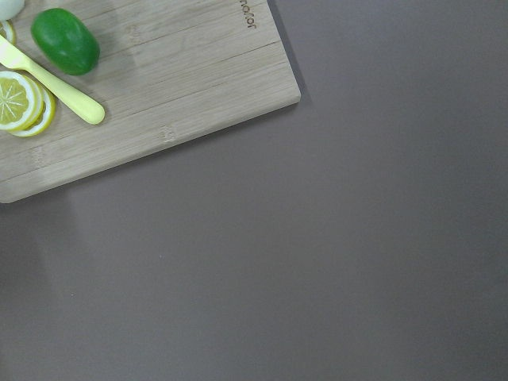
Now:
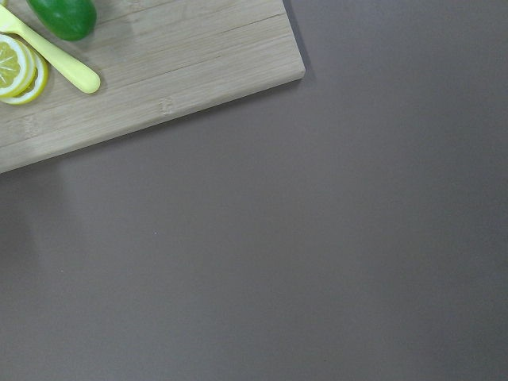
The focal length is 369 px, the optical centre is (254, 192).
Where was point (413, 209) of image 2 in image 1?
[411, 226]
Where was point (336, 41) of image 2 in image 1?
[330, 65]
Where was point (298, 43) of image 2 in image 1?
[294, 68]
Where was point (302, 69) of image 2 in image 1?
[298, 94]
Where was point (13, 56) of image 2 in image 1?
[22, 92]
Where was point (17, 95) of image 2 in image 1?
[26, 128]
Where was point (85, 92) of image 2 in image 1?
[90, 123]
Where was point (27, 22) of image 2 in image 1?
[34, 58]
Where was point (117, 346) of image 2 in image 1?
[126, 367]
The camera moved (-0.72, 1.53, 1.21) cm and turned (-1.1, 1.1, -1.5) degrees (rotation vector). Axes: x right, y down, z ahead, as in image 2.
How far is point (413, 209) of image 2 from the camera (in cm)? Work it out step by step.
Match in image 1: (411, 226)
Lens distortion: small
Without the rotation = (411, 226) rotated by (1.1, -1.1, 1.5) degrees = (402, 223)
Shift in y = 223 − 209 = 14 px
Pixels from centre = 223 − 192 = 31 px
Depth = (focal length × move down − pixels from centre × move ahead) ÷ shift = (369 × 1.53 − 31 × 1.21) ÷ 14 = (564.57 − 37.51) ÷ 14 = 527.06 ÷ 14 = 37.6 cm
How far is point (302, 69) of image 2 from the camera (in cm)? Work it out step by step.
Match in image 1: (298, 94)
Lens distortion: small
Without the rotation = (298, 94) rotated by (1.1, -1.1, 1.5) degrees = (294, 88)
Shift in y = 88 − 69 = 19 px
Pixels from centre = 88 − 192 = -104 px
Depth = (focal length × move down − pixels from centre × move ahead) ÷ shift = (369 × 1.53 − (-104) × 1.21) ÷ 19 = (564.57 − (-125.84)) ÷ 19 = 690.41 ÷ 19 = 36.3 cm
